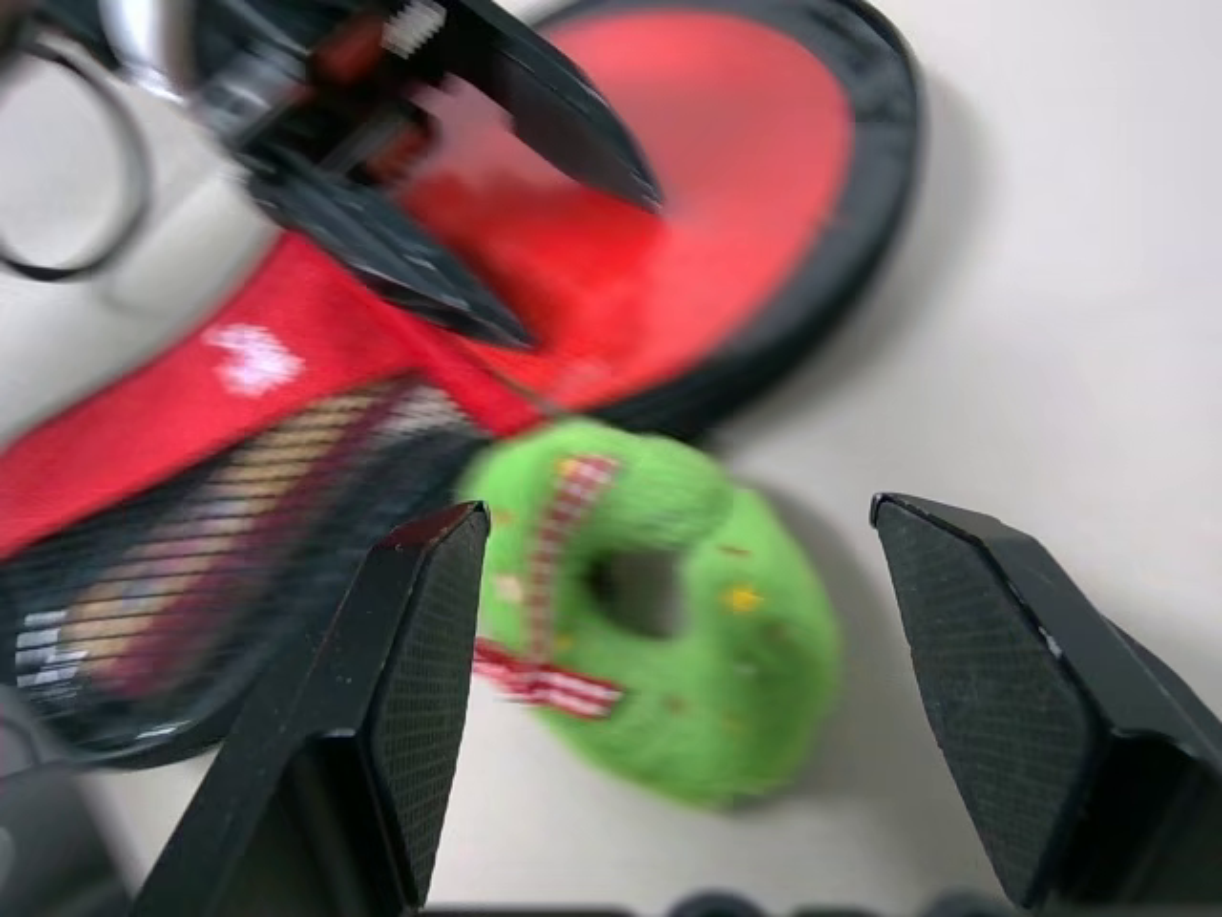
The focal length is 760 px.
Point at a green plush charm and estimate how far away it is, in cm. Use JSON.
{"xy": [707, 715], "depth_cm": 13.2}
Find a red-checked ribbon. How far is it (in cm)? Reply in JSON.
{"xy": [527, 679], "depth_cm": 14.3}
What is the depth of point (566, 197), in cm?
20.6
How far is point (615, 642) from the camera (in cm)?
14.5
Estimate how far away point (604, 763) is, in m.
0.137
